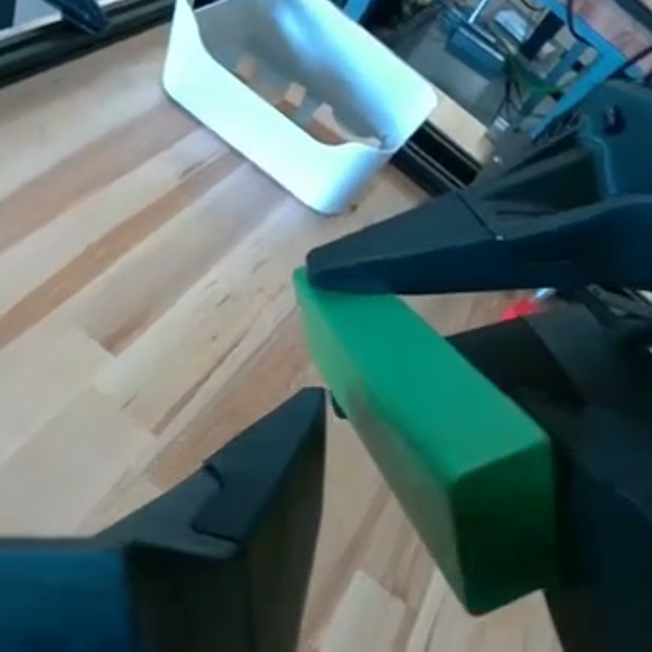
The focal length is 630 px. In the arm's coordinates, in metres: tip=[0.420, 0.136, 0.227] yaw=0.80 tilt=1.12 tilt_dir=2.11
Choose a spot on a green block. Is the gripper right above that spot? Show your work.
Green block: pixel (460, 449)
Going straight down, the gripper lands at: (425, 420)
Error right in the picture ≈ -0.008 m (as if seen from straight overhead; perspective puts the point's pixel right of the landing spot)
Error up in the picture ≈ -0.016 m
Picture right, in the arm's axes = (cos(yaw), sin(yaw)) = (cos(0.80), sin(0.80)) = (0.697, 0.717)
Picture up, in the arm's axes = (-sin(yaw), cos(yaw)) = (-0.717, 0.697)
Move = error right × picture right + error up × picture up = -0.008 × (0.697, 0.717) + (-0.016) × (-0.717, 0.697) = (0.006, -0.017) m
New position = tip + move = (0.420, 0.136) + (0.006, -0.017) = (0.426, 0.119) m
Distance to move = √(0.006² + (-0.017)²) = 0.018 m
Lined up (within 0.02 m)? 0.018 < 0.02, so yes
